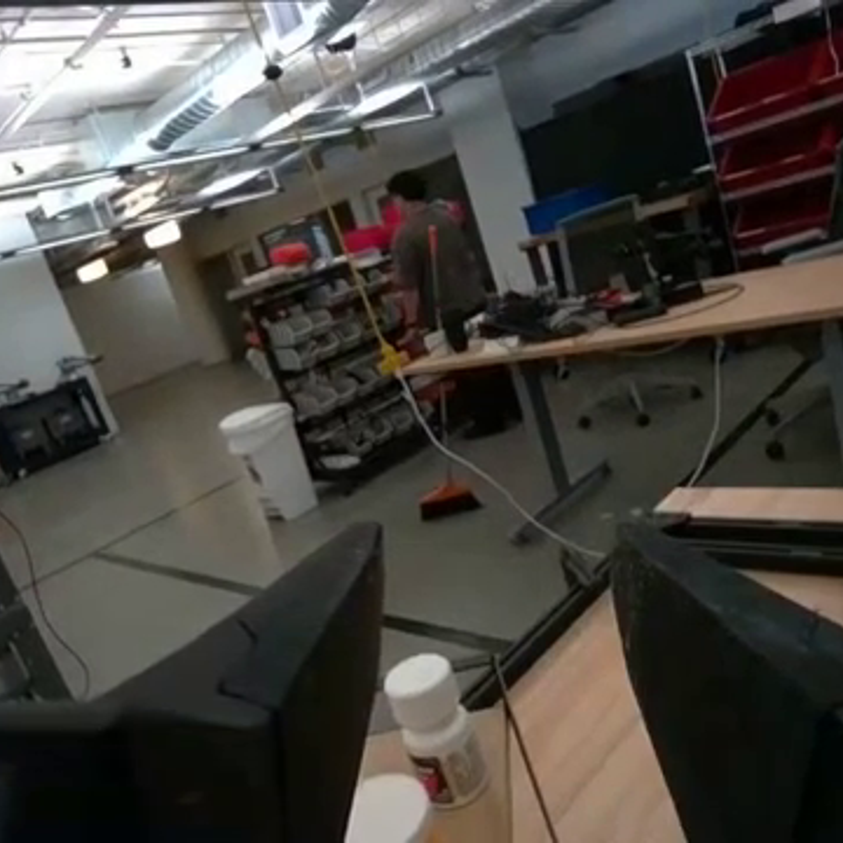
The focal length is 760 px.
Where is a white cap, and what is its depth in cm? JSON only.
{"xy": [420, 680], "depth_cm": 35.3}
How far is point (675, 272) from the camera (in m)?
2.867
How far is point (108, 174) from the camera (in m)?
5.201
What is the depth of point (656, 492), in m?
2.964
